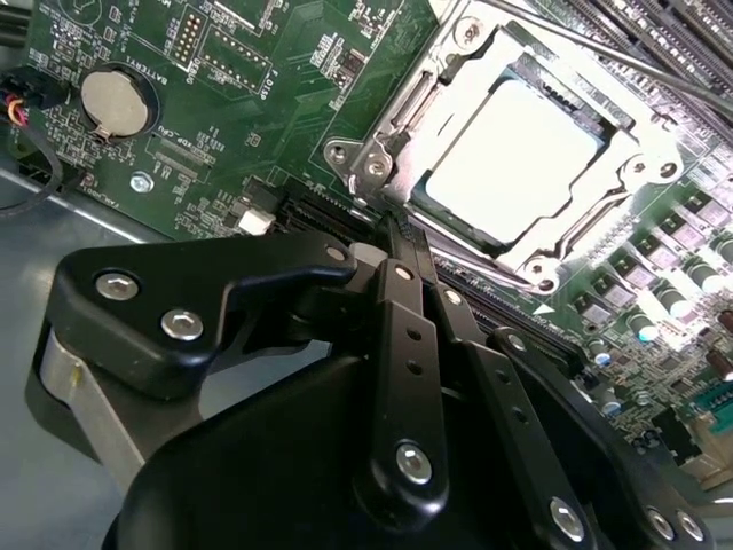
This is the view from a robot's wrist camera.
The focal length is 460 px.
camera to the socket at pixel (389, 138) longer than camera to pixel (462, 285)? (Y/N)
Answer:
N
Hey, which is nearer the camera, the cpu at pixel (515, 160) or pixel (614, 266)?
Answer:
the cpu at pixel (515, 160)
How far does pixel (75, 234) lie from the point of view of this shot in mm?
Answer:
154 mm
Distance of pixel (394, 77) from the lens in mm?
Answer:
137 mm
